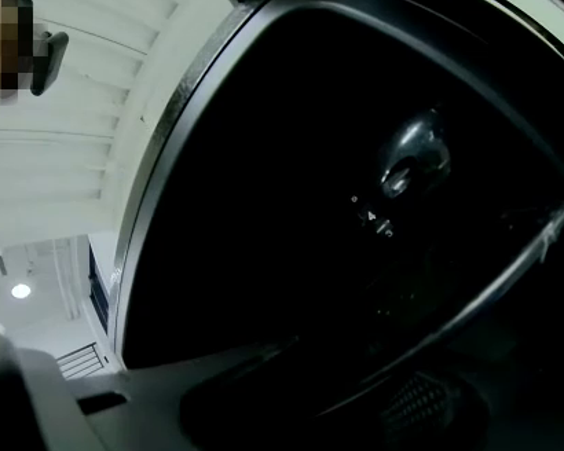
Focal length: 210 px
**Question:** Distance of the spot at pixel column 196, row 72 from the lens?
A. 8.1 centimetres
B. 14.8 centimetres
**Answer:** A

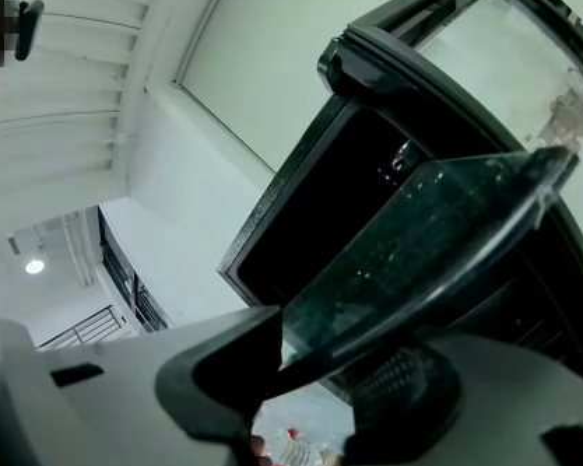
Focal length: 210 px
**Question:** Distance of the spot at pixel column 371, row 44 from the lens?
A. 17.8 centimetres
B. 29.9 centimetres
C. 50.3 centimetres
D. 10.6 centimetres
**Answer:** D

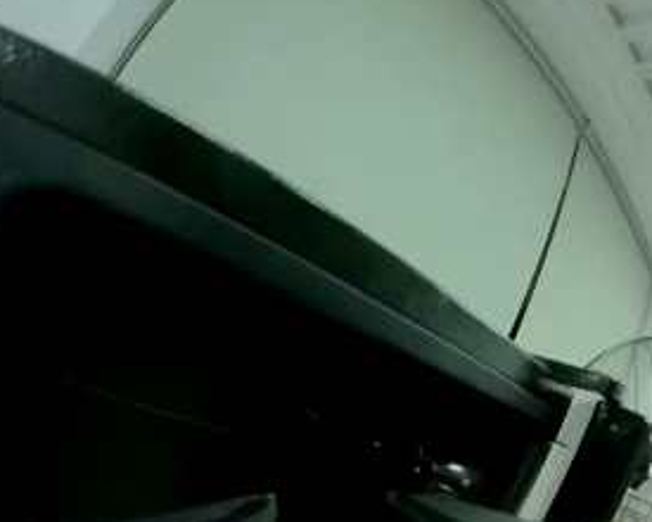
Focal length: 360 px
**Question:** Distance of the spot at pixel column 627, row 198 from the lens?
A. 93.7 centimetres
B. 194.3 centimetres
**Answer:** B

